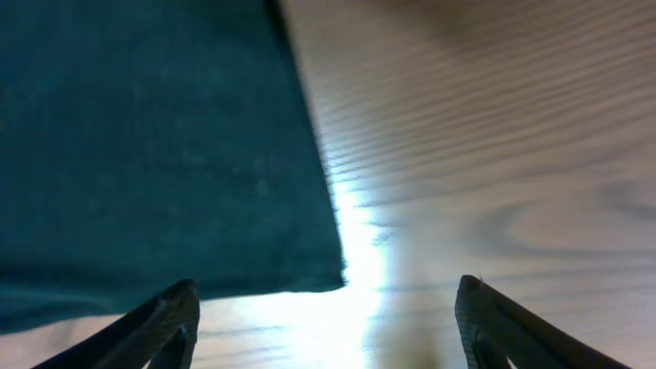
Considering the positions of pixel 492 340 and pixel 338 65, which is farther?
pixel 338 65

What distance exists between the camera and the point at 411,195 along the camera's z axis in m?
0.20

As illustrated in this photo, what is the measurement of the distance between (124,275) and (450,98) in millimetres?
244

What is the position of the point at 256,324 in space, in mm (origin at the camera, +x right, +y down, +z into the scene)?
(-51, 105, 246)

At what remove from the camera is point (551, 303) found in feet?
0.74

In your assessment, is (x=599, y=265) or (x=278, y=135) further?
(x=599, y=265)

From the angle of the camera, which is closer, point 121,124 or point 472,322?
point 472,322

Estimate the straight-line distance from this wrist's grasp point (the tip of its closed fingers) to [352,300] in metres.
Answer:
0.15

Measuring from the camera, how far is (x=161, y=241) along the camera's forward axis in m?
0.22

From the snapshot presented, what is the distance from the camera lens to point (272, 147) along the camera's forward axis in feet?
0.64

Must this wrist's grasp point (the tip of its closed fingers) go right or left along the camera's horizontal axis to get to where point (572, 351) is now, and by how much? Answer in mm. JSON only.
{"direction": "right", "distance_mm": 44}

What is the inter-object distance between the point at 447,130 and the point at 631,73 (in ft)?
0.31

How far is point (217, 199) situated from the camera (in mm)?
208

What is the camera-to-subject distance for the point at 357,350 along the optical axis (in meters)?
0.25

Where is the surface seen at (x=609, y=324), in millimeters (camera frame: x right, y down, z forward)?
(198, 98, 229)

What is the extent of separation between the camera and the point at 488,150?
0.618 ft

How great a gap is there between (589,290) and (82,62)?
0.34 metres

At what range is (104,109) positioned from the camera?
7.48 inches

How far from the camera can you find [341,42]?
171 millimetres

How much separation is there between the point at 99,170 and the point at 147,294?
0.10m

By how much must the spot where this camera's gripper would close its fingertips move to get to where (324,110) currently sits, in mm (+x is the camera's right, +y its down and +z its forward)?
(0, -75, 90)

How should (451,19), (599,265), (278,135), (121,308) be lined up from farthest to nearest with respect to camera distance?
(121,308)
(599,265)
(278,135)
(451,19)

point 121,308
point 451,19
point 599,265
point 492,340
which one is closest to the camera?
point 492,340

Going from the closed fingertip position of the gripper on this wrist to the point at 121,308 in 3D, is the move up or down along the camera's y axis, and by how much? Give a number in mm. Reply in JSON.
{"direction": "down", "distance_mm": 58}

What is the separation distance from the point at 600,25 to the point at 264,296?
24.9 centimetres

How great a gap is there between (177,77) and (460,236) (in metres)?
0.19

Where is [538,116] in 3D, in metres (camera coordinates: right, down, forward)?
(0.117, -0.036, 0.180)
